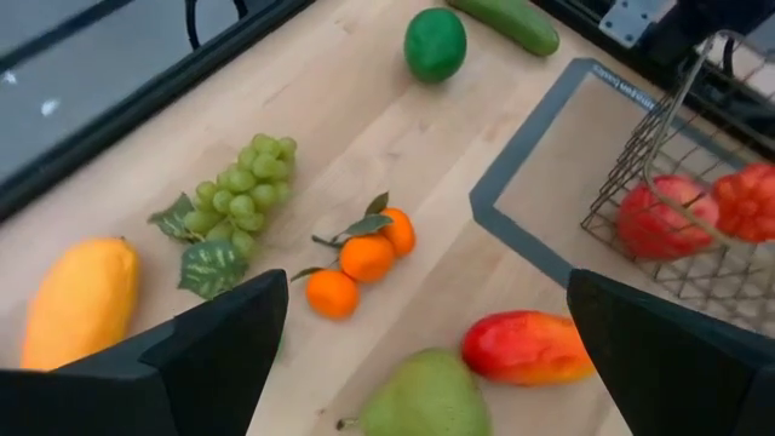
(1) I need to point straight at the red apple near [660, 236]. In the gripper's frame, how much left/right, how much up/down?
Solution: The alignment correction needed for the red apple near [660, 236] in the end effector's frame is 233 millimetres right and 77 millimetres down.
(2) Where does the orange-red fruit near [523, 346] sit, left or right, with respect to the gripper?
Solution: Right!
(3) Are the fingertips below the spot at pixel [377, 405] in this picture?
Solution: No.
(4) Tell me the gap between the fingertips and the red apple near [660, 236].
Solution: Approximately 336 millimetres.
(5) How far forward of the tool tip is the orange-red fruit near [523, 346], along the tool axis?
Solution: About 147 millimetres, forward only.
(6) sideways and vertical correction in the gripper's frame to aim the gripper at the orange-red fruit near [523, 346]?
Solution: The gripper should go 89 millimetres right and 133 millimetres down.
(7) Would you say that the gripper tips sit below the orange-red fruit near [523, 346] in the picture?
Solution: No.
